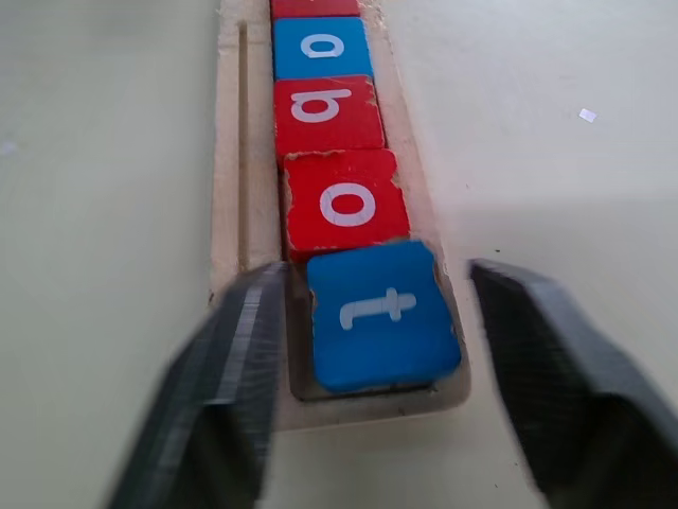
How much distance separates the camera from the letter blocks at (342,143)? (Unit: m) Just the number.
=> 0.116
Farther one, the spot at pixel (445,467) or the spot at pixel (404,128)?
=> spot at pixel (404,128)
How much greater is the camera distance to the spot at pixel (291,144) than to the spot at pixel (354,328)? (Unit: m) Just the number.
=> 0.027
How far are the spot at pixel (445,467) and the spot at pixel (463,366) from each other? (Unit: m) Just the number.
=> 0.021
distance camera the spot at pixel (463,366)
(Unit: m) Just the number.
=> 0.093
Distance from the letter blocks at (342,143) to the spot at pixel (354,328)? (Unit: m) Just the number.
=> 0.054
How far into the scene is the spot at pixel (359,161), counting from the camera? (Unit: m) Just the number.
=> 0.113
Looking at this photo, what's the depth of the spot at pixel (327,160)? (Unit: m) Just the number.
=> 0.113
